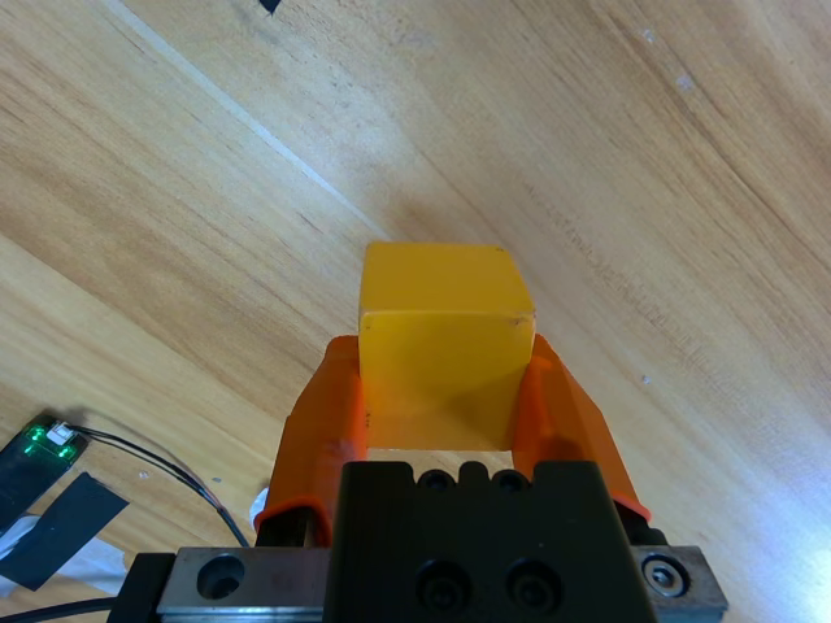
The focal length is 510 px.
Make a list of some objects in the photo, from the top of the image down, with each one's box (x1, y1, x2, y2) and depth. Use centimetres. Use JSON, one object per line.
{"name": "black electronic device", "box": [0, 411, 88, 533], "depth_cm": 20.1}
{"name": "black tape piece", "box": [0, 472, 127, 591], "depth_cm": 23.6}

